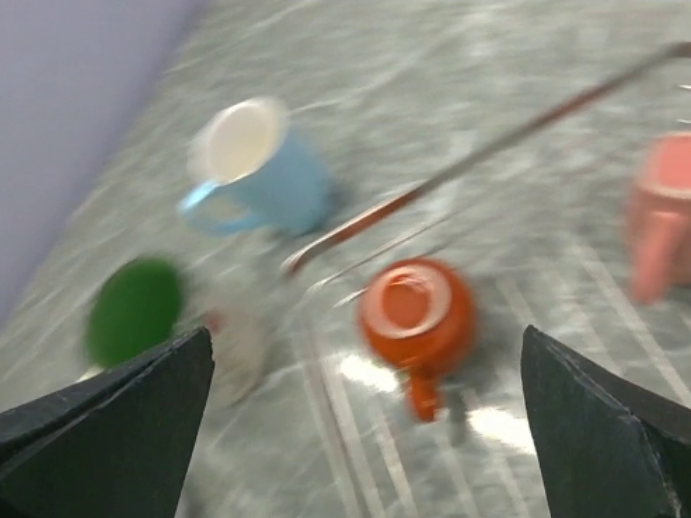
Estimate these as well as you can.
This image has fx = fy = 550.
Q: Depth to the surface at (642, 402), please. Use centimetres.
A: Approx. 9.1 centimetres
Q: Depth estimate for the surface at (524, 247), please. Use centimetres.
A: Approx. 43.1 centimetres
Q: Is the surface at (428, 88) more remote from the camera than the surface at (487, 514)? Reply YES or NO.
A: YES
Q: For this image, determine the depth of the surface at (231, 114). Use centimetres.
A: Approx. 48.3 centimetres
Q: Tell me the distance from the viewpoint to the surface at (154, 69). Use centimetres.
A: Approx. 77.9 centimetres
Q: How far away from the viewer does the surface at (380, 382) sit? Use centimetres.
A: Approx. 43.3 centimetres
